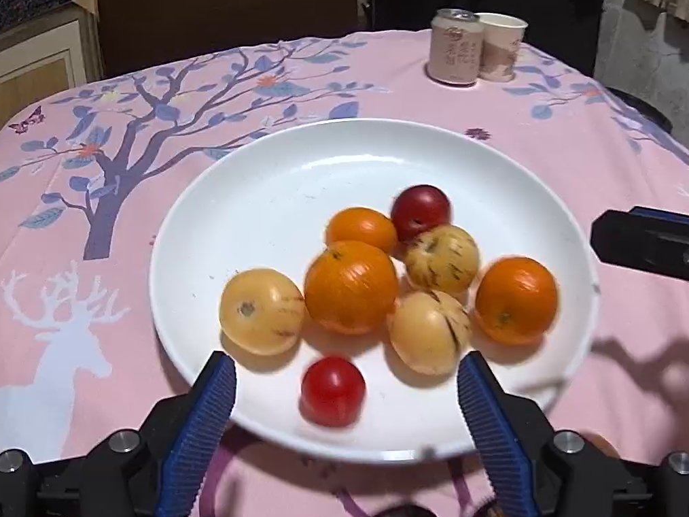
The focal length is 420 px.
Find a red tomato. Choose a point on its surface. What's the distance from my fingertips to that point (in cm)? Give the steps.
Where the fingertips would meet: at (344, 364), depth ≈ 13.1 cm
Red tomato: at (333, 390), depth ≈ 17.0 cm
Forward = object depth - fingertip depth = 17.0 - 13.1 = 3.9 cm
Right of the fingertips ≈ -0.5 cm
Down from the fingertips ≈ 2.2 cm
Distance = √(forward² + right² + down²) = √(3.9² + (-0.5)² + 2.2²) = 4.5 cm
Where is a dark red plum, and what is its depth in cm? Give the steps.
Position in the image: (421, 212)
Edges: (393, 223), (446, 196)
Apparent size = √((446 - 393)² + (223 - 196)²) = 59 px
Actual size ≈ 3.5 cm
Distance from the camera = focal length × actual size / apparent size = 420 × 3.5 / 59 = 24.9 cm
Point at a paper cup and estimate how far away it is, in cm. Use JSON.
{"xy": [501, 45], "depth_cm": 46.1}
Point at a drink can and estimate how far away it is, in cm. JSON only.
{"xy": [455, 47], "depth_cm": 44.4}
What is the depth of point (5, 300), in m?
0.217
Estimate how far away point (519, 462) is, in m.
0.070
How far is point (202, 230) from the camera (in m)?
0.254
